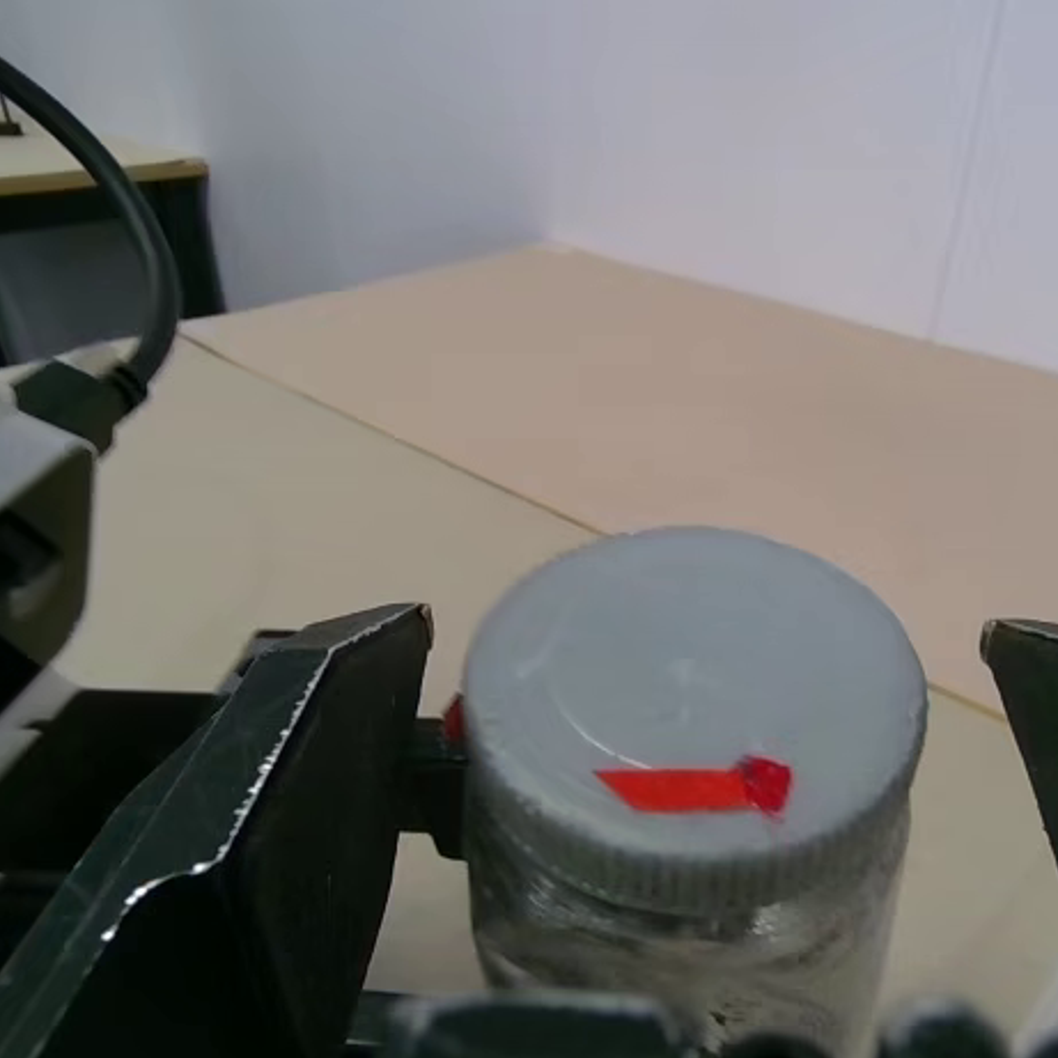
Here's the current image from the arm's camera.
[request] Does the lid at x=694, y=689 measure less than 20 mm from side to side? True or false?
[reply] False.
